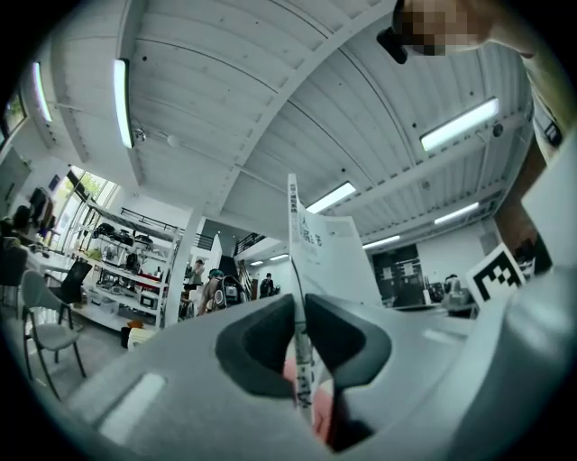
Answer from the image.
Okay, the spot at pixel (186, 194) versus the spot at pixel (418, 232): which one's closer to the camera?
The spot at pixel (186, 194) is the nearer one.

Length of the straight line joining the spot at pixel (280, 180) and the spot at pixel (228, 206)?
Roughly 1.41 m.

Work out how far the spot at pixel (280, 180) is from the camera's viewpoint.
Looks like 2.07 m.

Find the distance between the spot at pixel (345, 129) and the camera.
It's roughly 1.27 m from the lens.

Guess how far the spot at pixel (258, 225) is from the lens.
3.32 m or so.

camera to the spot at pixel (228, 206) distance pls
2.75 m from the camera.

